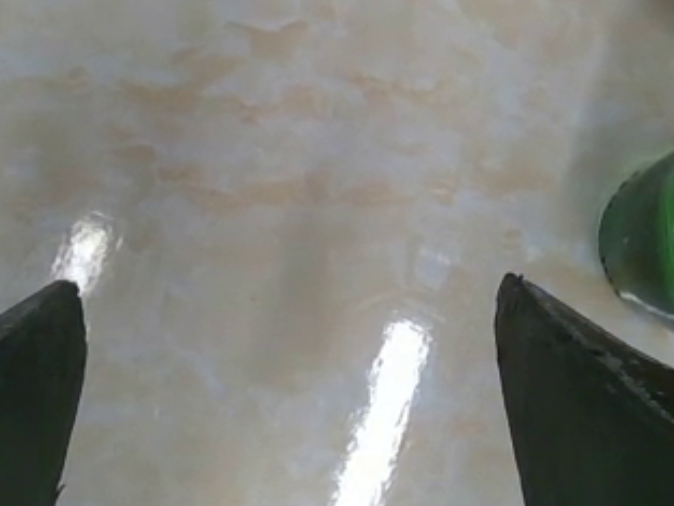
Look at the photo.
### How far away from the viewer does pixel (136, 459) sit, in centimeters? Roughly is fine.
From the lens, pixel (136, 459) is about 29 cm away.

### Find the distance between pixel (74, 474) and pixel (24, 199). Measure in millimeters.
The distance separating pixel (74, 474) and pixel (24, 199) is roughly 96 mm.

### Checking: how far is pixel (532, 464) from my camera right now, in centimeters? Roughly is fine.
Pixel (532, 464) appears at a camera distance of 13 cm.

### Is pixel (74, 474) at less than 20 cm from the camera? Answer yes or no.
no

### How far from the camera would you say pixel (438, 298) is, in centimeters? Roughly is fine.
The estimated depth of pixel (438, 298) from the camera is 30 cm.

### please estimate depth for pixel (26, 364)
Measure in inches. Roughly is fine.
The distance between the lens and pixel (26, 364) is 5 in.

